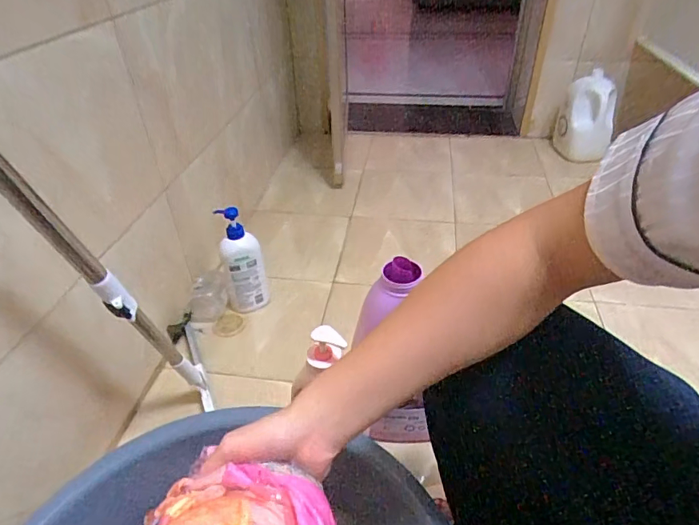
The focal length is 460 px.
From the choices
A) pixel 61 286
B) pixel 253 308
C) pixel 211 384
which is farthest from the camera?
pixel 253 308

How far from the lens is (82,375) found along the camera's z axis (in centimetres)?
71.4

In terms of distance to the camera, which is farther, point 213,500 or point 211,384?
point 211,384

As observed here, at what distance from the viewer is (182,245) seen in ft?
3.20

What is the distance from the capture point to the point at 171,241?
96.1 centimetres

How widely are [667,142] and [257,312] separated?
0.88 metres

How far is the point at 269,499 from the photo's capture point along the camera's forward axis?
0.33 metres

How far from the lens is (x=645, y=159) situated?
261 mm

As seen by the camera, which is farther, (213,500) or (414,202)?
(414,202)

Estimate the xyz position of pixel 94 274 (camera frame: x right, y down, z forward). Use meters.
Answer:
(-0.302, 0.015, 0.545)

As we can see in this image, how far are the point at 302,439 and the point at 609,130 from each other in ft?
4.99

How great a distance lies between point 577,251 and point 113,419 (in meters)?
0.77

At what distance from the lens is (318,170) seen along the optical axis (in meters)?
1.58

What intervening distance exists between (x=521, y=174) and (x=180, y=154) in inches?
39.76

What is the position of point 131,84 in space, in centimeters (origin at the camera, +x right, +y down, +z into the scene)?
(-39.0, -31.8, 82.3)

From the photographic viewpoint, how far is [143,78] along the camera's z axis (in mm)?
959

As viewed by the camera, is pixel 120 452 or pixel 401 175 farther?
pixel 401 175

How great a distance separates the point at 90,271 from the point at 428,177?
116.8 cm

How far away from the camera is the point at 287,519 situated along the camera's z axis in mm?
325

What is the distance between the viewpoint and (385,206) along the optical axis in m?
1.34

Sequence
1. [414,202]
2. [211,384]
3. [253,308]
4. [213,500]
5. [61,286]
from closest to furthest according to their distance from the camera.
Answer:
1. [213,500]
2. [61,286]
3. [211,384]
4. [253,308]
5. [414,202]

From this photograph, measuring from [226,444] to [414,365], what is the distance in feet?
0.53

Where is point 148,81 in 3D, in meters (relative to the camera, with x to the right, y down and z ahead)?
(-0.422, -0.380, 0.965)
